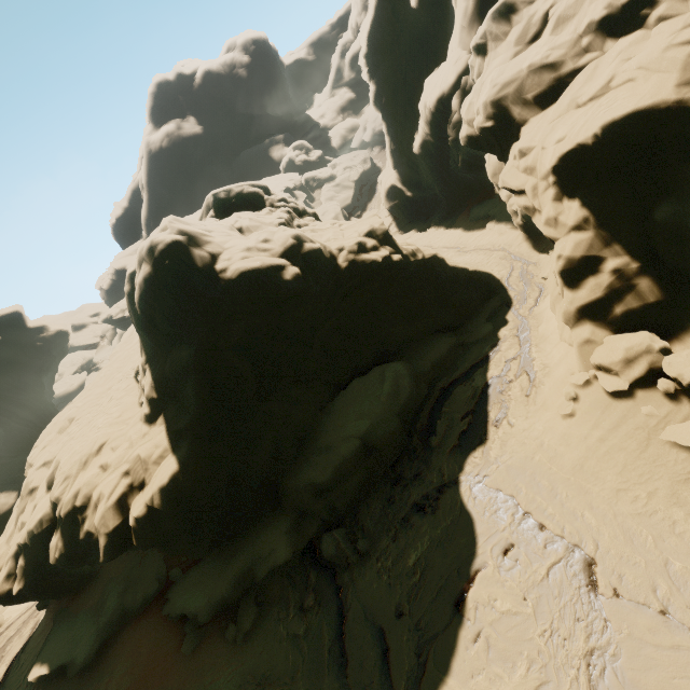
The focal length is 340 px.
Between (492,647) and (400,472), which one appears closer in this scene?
(492,647)

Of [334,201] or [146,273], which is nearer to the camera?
[146,273]

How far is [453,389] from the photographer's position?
1460 cm

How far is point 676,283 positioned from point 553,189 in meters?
4.53

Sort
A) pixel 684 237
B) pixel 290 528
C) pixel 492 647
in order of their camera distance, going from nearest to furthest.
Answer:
pixel 492 647
pixel 684 237
pixel 290 528

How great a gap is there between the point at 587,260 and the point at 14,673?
28777mm

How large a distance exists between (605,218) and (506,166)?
4.70 m

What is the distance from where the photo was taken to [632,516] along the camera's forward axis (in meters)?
8.10

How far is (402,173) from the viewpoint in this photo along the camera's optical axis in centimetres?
4022

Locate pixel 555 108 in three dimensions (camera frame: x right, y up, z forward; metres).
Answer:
(7.25, 8.15, 11.88)

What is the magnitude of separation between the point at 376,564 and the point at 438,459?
3954 mm

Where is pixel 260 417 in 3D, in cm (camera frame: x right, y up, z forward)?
(-333, -286, 1357)

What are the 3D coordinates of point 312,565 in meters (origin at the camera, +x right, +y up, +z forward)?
(-1.10, -7.40, 11.59)

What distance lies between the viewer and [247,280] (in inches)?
445

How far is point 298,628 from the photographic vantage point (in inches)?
402

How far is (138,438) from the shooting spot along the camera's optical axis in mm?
12695

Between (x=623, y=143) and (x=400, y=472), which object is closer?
(x=623, y=143)

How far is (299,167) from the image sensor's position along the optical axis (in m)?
63.8

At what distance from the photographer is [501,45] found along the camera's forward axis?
14547 millimetres

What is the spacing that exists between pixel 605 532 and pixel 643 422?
118 inches

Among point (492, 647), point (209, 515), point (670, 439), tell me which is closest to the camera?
point (492, 647)

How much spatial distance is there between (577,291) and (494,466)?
6.14m

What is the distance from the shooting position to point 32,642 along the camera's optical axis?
1647 centimetres
